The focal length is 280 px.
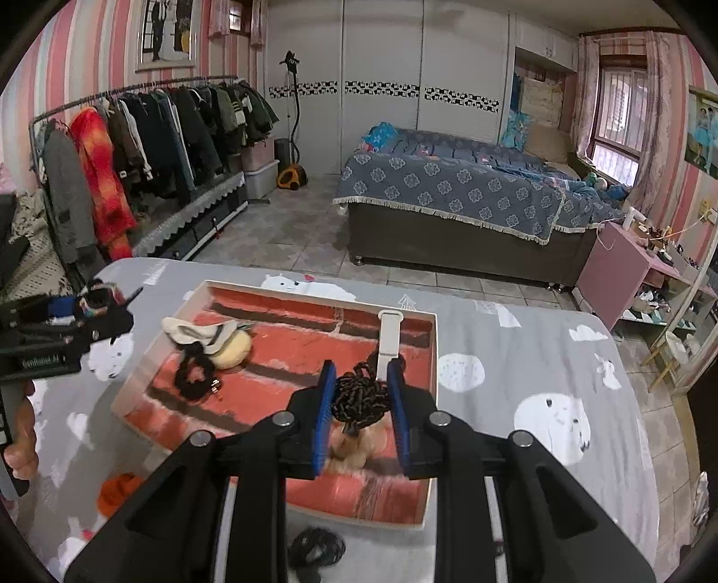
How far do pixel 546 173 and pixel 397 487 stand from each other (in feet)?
9.83

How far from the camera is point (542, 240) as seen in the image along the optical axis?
1358mm

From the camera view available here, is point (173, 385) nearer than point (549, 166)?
Yes

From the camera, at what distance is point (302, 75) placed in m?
2.49

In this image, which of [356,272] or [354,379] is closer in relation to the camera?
[354,379]

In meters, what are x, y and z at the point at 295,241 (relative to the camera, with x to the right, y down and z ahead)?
(-0.484, -0.399, 2.001)

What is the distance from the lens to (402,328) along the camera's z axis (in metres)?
0.34

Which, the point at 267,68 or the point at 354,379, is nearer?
the point at 354,379

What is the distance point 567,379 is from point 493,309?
0.15 metres

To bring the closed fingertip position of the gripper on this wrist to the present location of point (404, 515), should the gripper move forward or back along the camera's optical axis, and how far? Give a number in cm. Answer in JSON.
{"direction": "forward", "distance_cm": 4.5}

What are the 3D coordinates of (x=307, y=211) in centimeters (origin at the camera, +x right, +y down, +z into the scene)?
(-48.1, -76.3, 243.5)

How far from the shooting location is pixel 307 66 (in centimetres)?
241.2

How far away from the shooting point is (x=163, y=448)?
7.64 inches

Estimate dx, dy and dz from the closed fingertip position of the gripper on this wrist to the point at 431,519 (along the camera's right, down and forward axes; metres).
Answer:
(0.059, 0.152, 0.040)

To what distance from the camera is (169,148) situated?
3.834 ft

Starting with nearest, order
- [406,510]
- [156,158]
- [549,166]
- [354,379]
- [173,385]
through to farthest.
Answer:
1. [354,379]
2. [406,510]
3. [173,385]
4. [156,158]
5. [549,166]

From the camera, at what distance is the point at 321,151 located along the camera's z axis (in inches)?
122.60

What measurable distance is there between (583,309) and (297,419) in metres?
2.02

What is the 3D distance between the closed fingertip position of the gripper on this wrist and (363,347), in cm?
19.3

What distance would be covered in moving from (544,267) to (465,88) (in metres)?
2.33

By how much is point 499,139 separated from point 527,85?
0.90m

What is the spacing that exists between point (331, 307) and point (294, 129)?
3210mm

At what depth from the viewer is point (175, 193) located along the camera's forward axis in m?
1.39

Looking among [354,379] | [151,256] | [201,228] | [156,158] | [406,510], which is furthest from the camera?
[201,228]

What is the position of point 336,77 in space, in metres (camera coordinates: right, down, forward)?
(-0.271, -2.539, 2.493)

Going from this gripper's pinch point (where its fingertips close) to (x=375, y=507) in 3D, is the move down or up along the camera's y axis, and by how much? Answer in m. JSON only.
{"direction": "down", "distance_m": 0.142}

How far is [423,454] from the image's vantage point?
0.214 ft
